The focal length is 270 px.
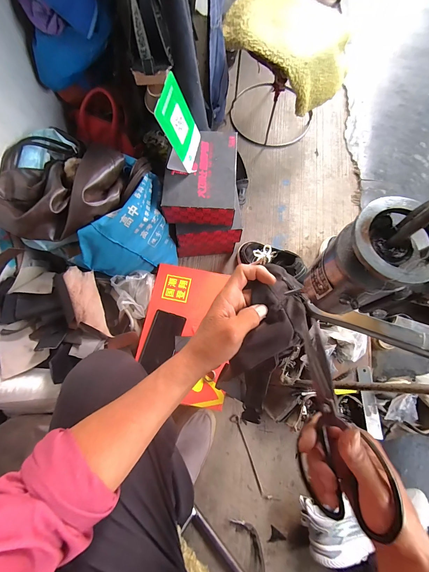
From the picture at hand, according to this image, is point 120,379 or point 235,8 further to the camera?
point 235,8

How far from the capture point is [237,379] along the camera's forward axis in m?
0.524

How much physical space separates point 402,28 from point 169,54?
99.9 cm

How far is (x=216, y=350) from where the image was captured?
0.304 metres

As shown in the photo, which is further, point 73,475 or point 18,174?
point 18,174

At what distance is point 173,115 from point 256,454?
0.806m

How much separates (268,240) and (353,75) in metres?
0.692

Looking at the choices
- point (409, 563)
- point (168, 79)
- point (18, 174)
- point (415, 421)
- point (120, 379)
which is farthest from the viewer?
point (415, 421)

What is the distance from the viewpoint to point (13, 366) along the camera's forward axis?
0.576 meters

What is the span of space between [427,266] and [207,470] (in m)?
0.698

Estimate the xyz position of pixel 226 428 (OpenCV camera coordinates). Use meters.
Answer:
(0.030, 0.364, 0.688)

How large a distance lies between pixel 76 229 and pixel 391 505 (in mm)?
633

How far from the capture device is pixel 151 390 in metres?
0.310

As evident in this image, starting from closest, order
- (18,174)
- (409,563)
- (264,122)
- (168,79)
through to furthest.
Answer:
1. (409,563)
2. (168,79)
3. (18,174)
4. (264,122)

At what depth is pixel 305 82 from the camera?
0.679 meters

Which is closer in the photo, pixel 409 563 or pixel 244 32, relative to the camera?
pixel 409 563

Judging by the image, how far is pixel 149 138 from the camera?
844mm

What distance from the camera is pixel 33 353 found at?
59.9cm

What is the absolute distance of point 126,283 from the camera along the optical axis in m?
0.661

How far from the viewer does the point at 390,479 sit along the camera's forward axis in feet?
0.773

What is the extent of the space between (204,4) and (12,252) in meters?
0.648

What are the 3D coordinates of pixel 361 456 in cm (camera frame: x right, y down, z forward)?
(13.2, 15.4, 24.2)

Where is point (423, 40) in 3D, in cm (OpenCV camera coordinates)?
(73.7, -86.7, 94.9)
